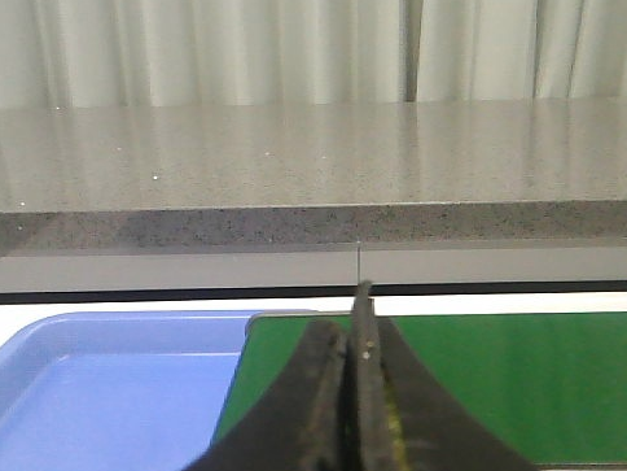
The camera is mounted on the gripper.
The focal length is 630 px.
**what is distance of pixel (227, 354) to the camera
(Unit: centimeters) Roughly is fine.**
53

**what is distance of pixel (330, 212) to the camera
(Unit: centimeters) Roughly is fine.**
60

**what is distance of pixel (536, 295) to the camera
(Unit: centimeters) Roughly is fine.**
61

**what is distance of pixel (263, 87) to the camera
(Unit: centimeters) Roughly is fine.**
118

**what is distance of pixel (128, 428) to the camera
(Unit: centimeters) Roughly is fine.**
45

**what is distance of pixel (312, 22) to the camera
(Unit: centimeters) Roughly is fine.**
113

